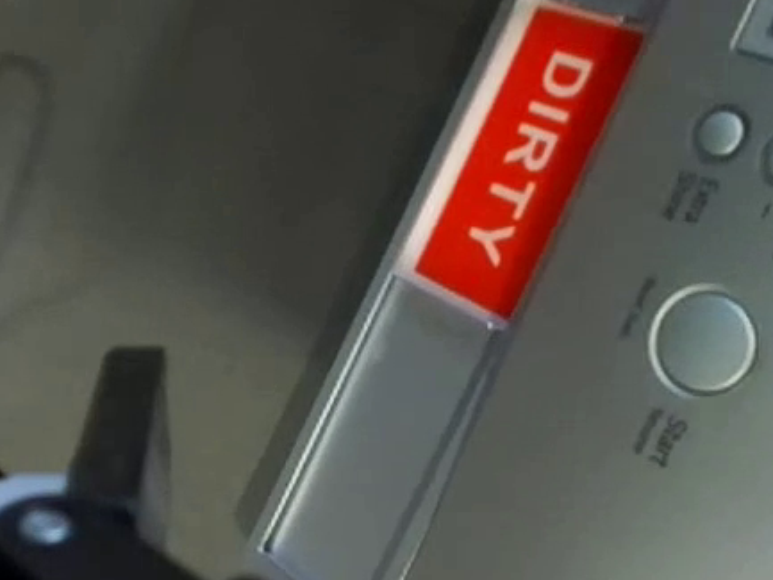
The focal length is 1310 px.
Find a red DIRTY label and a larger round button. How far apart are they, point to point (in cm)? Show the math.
Red DIRTY label: pixel (561, 63), depth ≈ 32.4 cm
Larger round button: pixel (704, 331), depth ≈ 27.5 cm
Difference in the image plane ≈ 6.5 cm
Depth difference = 32.4 - 27.5 = 4.9 cm
Distance = sqrt(difference in the image plane^2 + depth difference^2) = sqrt(6.5^2 + 4.9^2) = 8.1 cm
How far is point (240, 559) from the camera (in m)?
0.36
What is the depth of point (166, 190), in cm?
44.7
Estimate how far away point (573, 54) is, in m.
0.32
